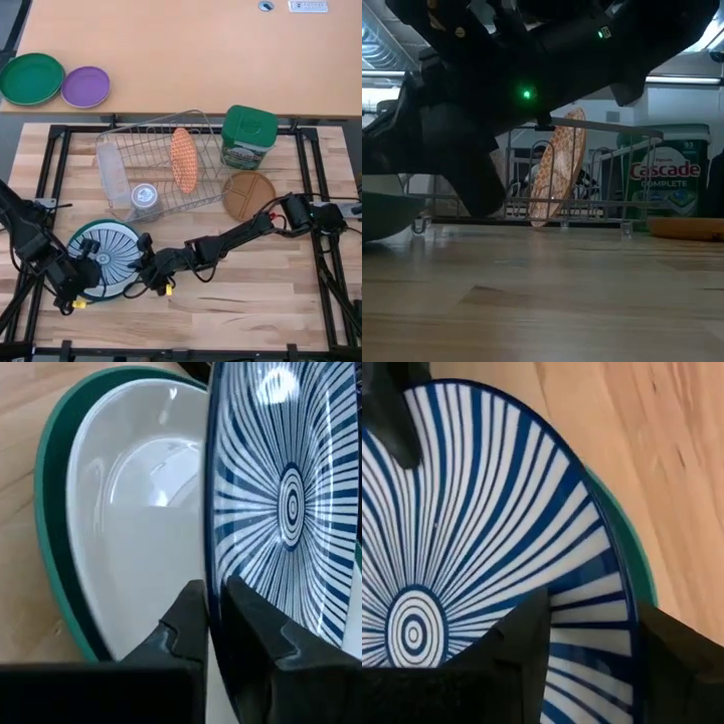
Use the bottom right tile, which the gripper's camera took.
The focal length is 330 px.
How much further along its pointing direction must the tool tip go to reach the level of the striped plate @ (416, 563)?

~3.4 centimetres

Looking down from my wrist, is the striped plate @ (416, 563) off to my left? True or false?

True

